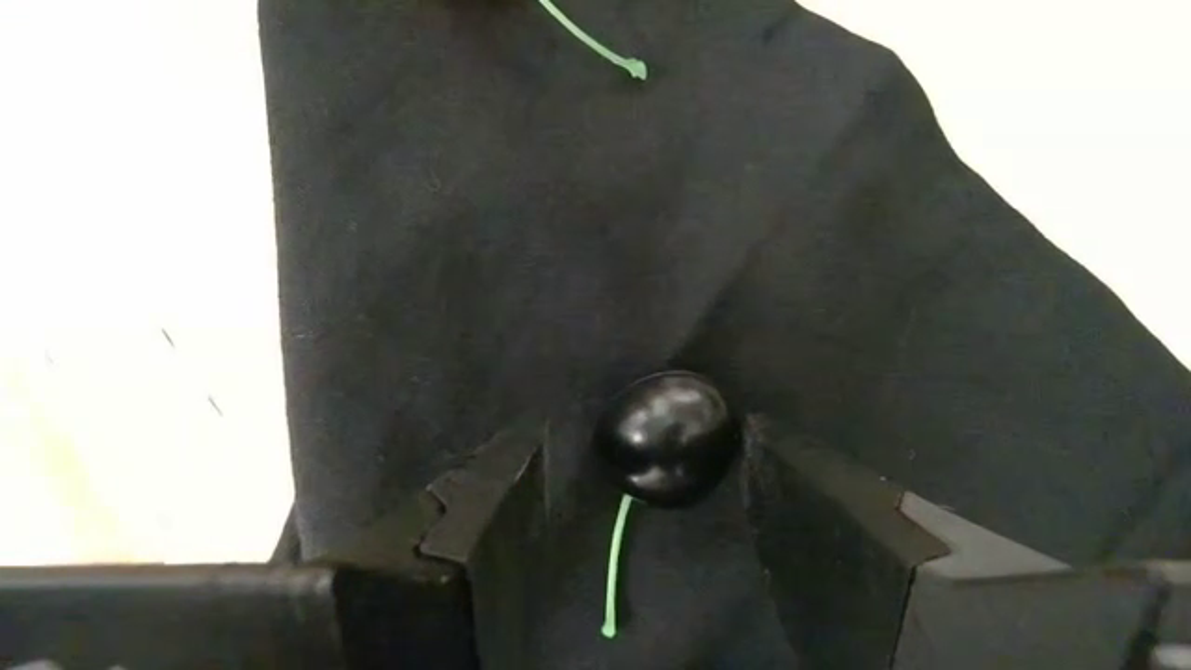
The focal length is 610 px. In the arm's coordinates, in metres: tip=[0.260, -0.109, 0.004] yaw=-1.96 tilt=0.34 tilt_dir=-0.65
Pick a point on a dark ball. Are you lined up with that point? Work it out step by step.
Dark ball: at (717, 447)
Where the gripper would land: (655, 446)
Error right in the image ≈ 0.010 m
Error up in the image ≈ 0.001 m
Image right, in the arm's axes = (cos(yaw), sin(yaw)) = (cos(-1.96), sin(-1.96)) = (-0.379, -0.925)
Image up, in the arm's axes = (-sin(yaw), cos(yaw)) = (0.925, -0.379)
Move = error right × image right + error up × image up = 0.010 × (-0.379, -0.925) + 0.001 × (0.925, -0.379) = (-0.003, -0.010) m
Goal = tip + move = (0.260, -0.109) + (-0.003, -0.010) = (0.257, -0.119) m
Distance to move = √((-0.003)² + (-0.010)²) = 0.010 m
Lined up (within 0.02 m)? 0.010 < 0.02, so yes
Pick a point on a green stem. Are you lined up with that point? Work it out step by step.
Green stem: at (615, 555)
Where the gripper would land: (655, 446)
Error right in the image ≈ -0.007 m
Error up in the image ≈ -0.023 m
Image right, in the arm's axes = (cos(yaw), sin(yaw)) = (cos(-1.96), sin(-1.96)) = (-0.379, -0.925)
Image up, in the arm's axes = (-sin(yaw), cos(yaw)) = (0.925, -0.379)
Move = error right × image right + error up × image up = -0.007 × (-0.379, -0.925) + (-0.023) × (0.925, -0.379) = (-0.019, 0.015) m
Goal = tip + move = (0.260, -0.109) + (-0.019, 0.015) = (0.241, -0.094) m
Distance to move = √((-0.019)² + 0.015²) = 0.024 m
Lined up (within 0.02 m)? 0.024 ≥ 0.02, so no
